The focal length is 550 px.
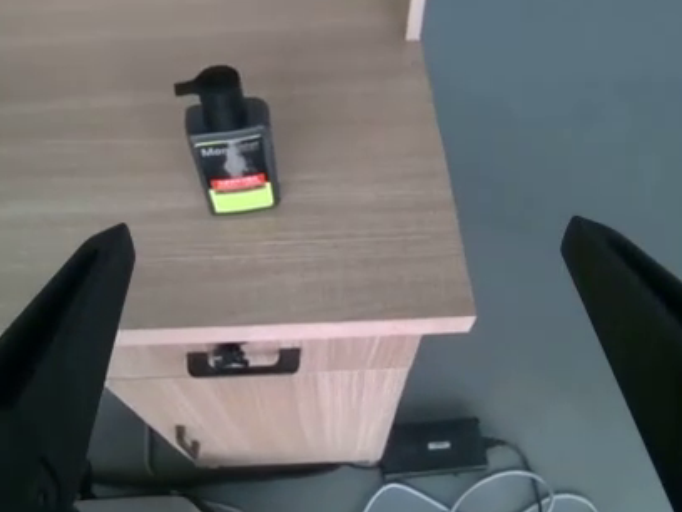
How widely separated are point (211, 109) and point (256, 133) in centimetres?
3.7

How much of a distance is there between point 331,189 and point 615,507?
0.920 meters

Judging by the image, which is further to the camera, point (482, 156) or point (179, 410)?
point (482, 156)

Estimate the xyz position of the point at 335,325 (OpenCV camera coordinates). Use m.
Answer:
(-0.005, 0.054, 0.426)

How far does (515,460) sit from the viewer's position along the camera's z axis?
1.071m

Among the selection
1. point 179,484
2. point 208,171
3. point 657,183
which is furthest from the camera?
point 657,183

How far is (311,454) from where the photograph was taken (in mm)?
884

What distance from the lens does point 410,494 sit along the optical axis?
103.1 cm

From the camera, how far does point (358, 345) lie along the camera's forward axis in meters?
0.495

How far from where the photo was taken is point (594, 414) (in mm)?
1128

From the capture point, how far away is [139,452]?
1050 mm

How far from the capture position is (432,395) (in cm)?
113.2

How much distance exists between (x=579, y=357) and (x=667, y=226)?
0.453 metres

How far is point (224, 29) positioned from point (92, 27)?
0.516 ft

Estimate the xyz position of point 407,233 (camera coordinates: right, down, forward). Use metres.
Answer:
(0.056, -0.019, 0.472)

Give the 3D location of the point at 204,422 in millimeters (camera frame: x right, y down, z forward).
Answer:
(-179, 218, 697)

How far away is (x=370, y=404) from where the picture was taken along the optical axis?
661mm

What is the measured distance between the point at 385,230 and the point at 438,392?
2.457 feet

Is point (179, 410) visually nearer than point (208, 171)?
No

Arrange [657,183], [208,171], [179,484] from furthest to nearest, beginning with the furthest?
[657,183]
[179,484]
[208,171]

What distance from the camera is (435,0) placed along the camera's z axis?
1.767 m

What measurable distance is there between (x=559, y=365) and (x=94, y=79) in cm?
103.4

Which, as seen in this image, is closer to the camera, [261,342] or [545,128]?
[261,342]
